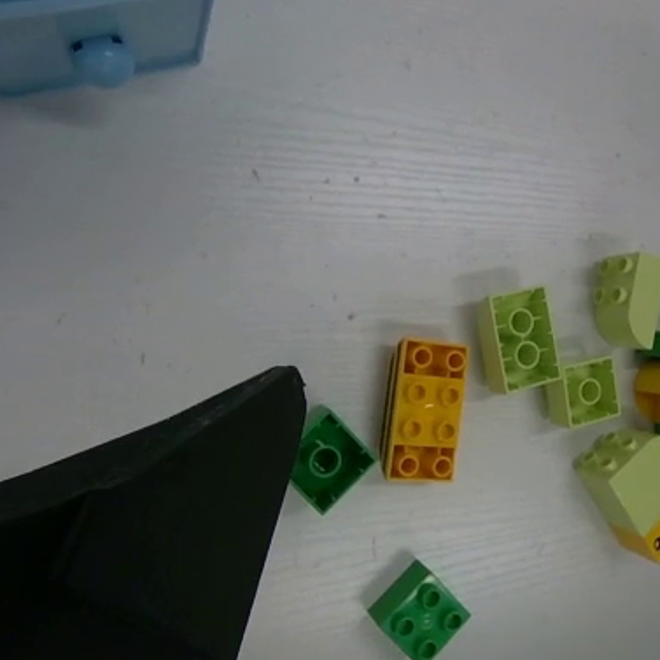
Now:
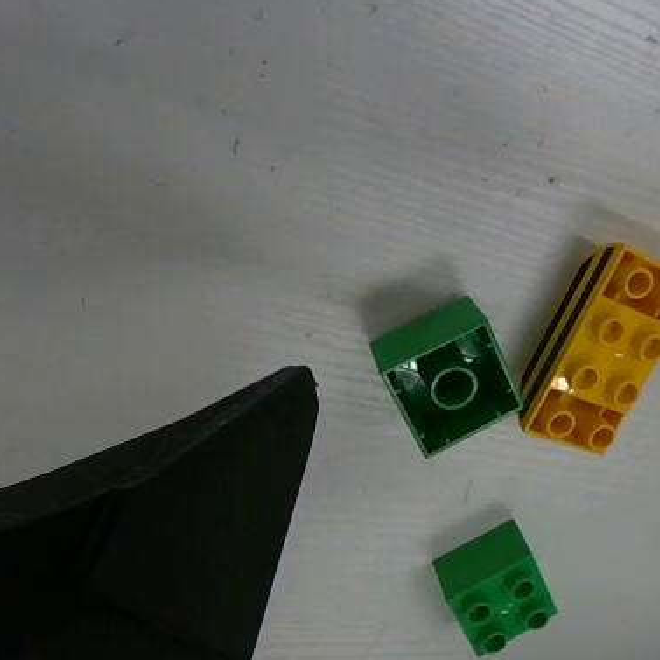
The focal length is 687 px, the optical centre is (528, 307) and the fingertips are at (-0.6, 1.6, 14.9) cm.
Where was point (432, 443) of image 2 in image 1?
[323, 503]
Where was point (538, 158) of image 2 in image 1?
[336, 306]
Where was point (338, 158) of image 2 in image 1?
[208, 346]
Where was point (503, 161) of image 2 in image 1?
[315, 316]
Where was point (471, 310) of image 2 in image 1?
[323, 410]
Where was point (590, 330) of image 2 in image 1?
[404, 396]
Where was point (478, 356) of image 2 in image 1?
[333, 435]
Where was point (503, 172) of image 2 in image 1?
[317, 322]
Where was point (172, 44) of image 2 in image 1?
[90, 312]
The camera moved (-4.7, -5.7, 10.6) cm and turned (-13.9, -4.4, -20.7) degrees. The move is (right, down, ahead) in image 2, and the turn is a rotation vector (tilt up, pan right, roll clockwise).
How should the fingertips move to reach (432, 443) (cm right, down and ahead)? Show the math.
Match in image 1: (323, 503)
Lens distortion: small
With the camera's turn undone = (323, 503) rotated by (13.9, 4.4, 20.7) degrees = (359, 261)
Disparity in y = 261 - 443 = -182 px
Pixels from centre = 261 - 307 = -46 px
Depth = (focal length * move down - pixels from centre * move ahead) / disparity = (687 * (-5.7) - (-46) * 10.6) / (-182) = (-3915.9 - (-487.6)) / (-182) = -3428.3 / (-182) = 18.8 cm
Right of the camera = (x - centre x) * depth / focal length = (432 - 528) * 18.8 / 687 = -2.6 cm
Down from the camera = (y - centre y) * depth / focal length = (443 - 307) * 18.8 / 687 = 3.7 cm
Offset = (right, down, depth) - fingertips = (-2.6, 3.7, 18.8) - (-0.6, 1.6, 14.9) = (-2.0, 2.1, 3.9) cm
Between the fingers? no
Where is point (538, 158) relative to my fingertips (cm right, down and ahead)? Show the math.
Match in image 1: (336, 306)
Lens distortion: small
With the camera's turn undone = (336, 306) rotated by (13.9, 4.4, 20.7) degrees = (428, 80)
Disparity in x = 428 - 538 = -110 px
Pixels from centre = 428 - 528 = -100 px
Depth = (focal length * move right - pixels from centre * move ahead) / disparity = (687 * (-4.7) - (-100) * 10.6) / (-110) = (-3228.9 - (-1060)) / (-110) = -2168.9 / (-110) = 19.7 cm
Right of the camera = (x - centre x) * depth / focal length = (538 - 528) * 19.7 / 687 = 0.3 cm
Down from the camera = (y - centre y) * depth / focal length = (158 - 307) * 19.7 / 687 = -4.3 cm
Offset = (right, down, depth) - fingertips = (0.3, -4.3, 19.7) - (-0.6, 1.6, 14.9) = (0.9, -5.9, 4.8) cm
Between the fingers? no
